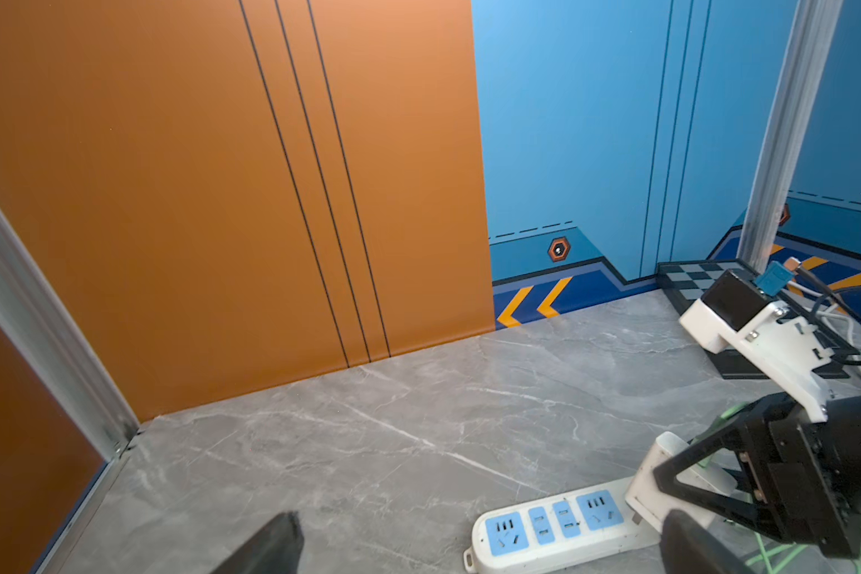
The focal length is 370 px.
Query: What is the depth gap between the gripper fingertips and the white charger block at x=650, y=491, along the approach direction only? I need it in metres.
Result: about 0.136 metres
Query: Should the hand be moved left or right to match up with the white charger block at x=650, y=491?
Result: right
